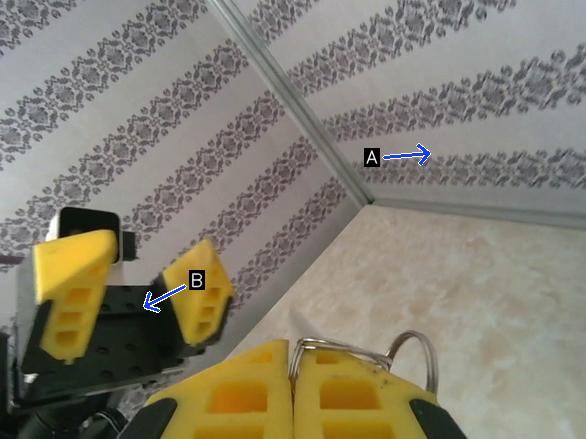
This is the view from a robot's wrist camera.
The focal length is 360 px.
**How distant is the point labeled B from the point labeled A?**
About 0.585m apart.

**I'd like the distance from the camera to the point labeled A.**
It's roughly 0.671m from the lens.

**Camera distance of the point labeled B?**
Close to 0.245m.

